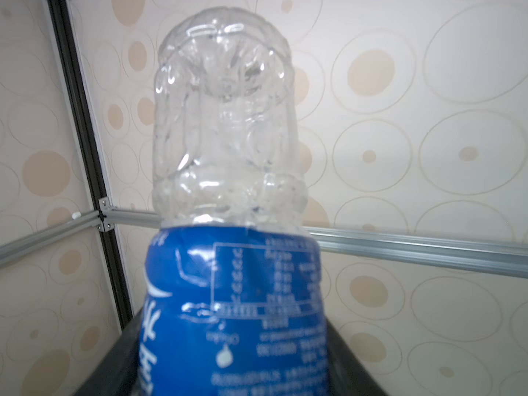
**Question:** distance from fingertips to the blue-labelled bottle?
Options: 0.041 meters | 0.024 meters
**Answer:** 0.041 meters

